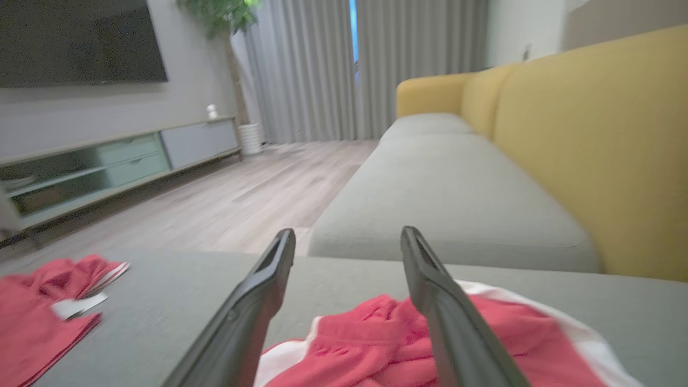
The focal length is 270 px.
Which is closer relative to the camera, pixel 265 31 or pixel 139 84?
pixel 139 84

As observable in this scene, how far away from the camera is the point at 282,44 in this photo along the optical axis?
10.931 ft

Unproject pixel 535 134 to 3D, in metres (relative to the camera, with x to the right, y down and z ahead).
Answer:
(0.602, -0.257, 0.825)

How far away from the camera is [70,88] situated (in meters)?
1.715

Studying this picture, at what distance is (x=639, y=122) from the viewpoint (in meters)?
0.408

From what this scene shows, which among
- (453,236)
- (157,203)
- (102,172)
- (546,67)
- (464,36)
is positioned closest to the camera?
(453,236)

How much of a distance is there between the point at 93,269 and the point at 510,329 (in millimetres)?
552

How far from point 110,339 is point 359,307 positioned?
283mm

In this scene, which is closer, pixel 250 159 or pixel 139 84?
pixel 139 84

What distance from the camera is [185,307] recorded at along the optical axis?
0.327m

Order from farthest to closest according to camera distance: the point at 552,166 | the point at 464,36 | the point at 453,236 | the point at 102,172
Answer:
the point at 464,36
the point at 102,172
the point at 552,166
the point at 453,236

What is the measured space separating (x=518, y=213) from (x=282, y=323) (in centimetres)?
50.3

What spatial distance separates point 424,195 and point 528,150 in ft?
1.684

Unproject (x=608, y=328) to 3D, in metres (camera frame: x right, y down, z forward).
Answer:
(0.266, 0.115, 0.255)

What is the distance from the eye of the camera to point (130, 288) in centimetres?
37.9

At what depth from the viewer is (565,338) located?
0.753 feet

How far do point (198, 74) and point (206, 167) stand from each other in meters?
0.976

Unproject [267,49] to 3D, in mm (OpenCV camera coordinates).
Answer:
(-993, -2143, 3394)

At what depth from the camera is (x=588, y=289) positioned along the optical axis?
1.038ft

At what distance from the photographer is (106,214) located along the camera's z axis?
1823 mm

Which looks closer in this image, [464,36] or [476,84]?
[476,84]

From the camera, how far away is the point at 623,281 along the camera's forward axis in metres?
0.328

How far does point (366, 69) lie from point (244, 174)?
1988 millimetres
